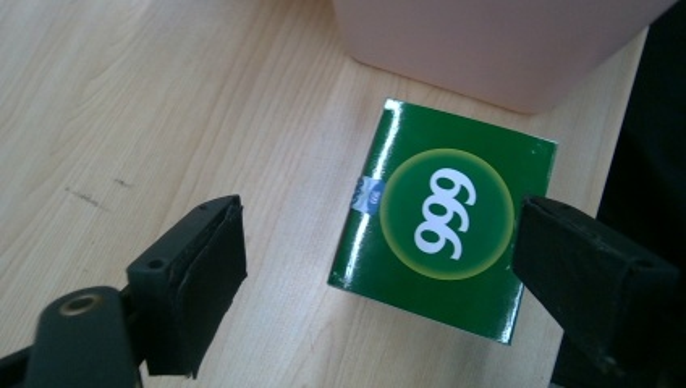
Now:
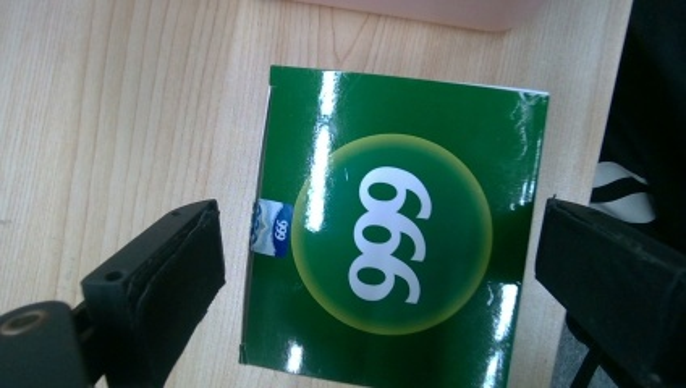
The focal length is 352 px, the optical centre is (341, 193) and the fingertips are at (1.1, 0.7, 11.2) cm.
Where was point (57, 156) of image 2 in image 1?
[183, 144]
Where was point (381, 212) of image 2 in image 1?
[442, 196]
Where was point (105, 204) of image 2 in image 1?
[210, 185]
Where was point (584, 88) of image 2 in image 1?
[587, 163]
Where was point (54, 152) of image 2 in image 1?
[182, 141]
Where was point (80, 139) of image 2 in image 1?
[203, 136]
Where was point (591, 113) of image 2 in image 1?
[591, 182]
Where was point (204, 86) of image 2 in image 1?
[305, 115]
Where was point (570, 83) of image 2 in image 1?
[577, 157]
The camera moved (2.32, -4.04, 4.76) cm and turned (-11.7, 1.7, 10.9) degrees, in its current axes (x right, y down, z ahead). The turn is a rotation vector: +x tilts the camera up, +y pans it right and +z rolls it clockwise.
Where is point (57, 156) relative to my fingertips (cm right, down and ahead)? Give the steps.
Match in image 1: (183, 144)
Lens distortion: small
Without the rotation = (183, 144) rotated by (11.7, -1.7, -10.9) degrees = (149, 101)
Shift in x = 149 - 57 = 92 px
Pixels from centre = 149 - 341 = -192 px
Depth = (focal length * move right - pixels from centre * move ahead) / shift = (352 * 2.32 - (-192) * 4.76) / 92 = (816.64 - (-913.92)) / 92 = 1730.56 / 92 = 18.8 cm
Right of the camera ≈ -15.4 cm
Down from the camera ≈ -2.0 cm
From the fingertips = (right, down, depth) - fingertips = (-15.4, -2.0, 18.8) - (1.1, 0.7, 11.2) = (-16.5, -2.7, 7.6) cm
Between the fingers? no
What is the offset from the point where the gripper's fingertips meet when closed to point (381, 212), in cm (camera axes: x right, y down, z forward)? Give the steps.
Match in image 1: (442, 196)
Lens distortion: small
Without the rotation = (442, 196) rotated by (11.7, -1.7, -10.9) degrees = (425, 105)
Shift in y = 105 - 212 = -107 px
Pixels from centre = 105 - 193 = -88 px
Depth = (focal length * move down - pixels from centre * move ahead) / shift = (352 * (-4.04) - (-88) * 4.76) / (-107) = (-1422.08 - (-418.88)) / (-107) = -1003.2 / (-107) = 9.4 cm
Right of the camera = (x - centre x) * depth / focal length = (381 - 341) * 9.4 / 352 = 1.1 cm
Down from the camera = (y - centre y) * depth / focal length = (212 - 193) * 9.4 / 352 = 0.5 cm
From the fingertips = (right, down, depth) - fingertips = (1.1, 0.5, 9.4) - (1.1, 0.7, 11.2) = (0.0, -0.2, -1.8) cm
Between the fingers? yes
